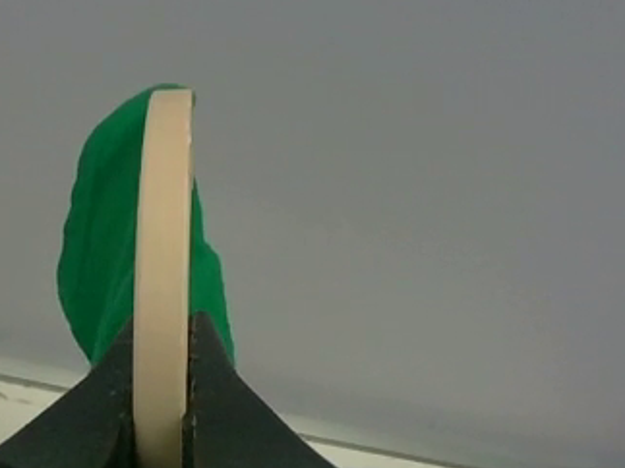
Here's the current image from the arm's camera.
Depth ordering question: point 237,196 in front of point 546,358 relative to the camera? Format: JSON
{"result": true}
What's the z-distance of point 401,262 from the camera? Report lengths in mm. Format: JSON
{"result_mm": 673}
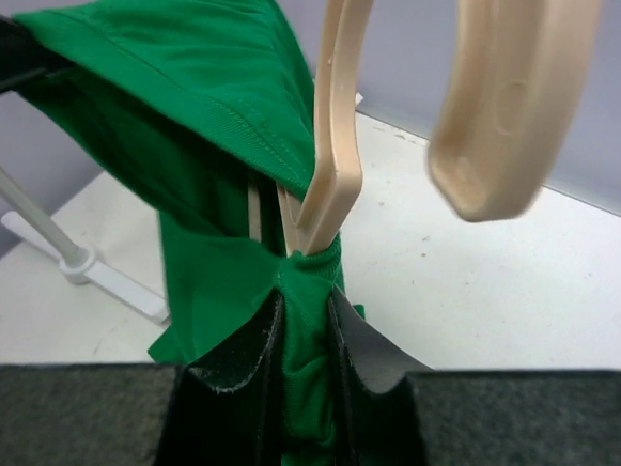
Depth ordering question: point 620,135 in front of point 191,42 relative to the camera? Format: JSON
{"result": false}
What's the z-distance of point 119,301 from the camera? Report lengths in mm. Format: JSON
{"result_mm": 621}
